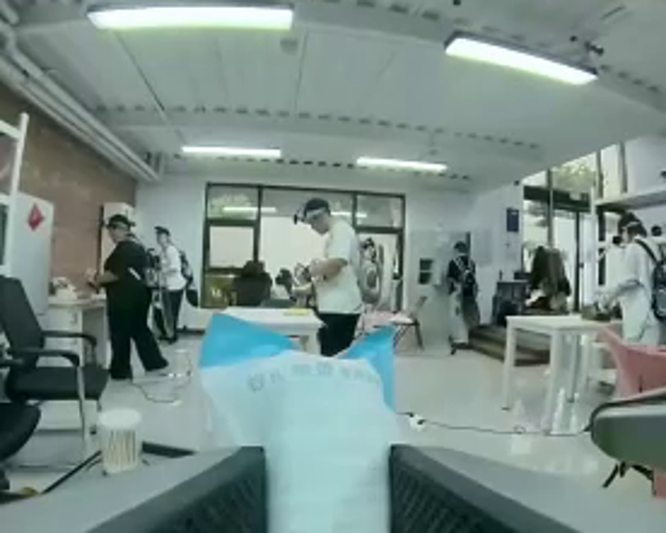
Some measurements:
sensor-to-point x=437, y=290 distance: 5.51m.
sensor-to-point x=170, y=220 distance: 5.27m.
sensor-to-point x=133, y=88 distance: 3.46m.
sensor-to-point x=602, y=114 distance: 3.61m.
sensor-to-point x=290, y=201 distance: 5.37m.
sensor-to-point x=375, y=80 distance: 3.53m.
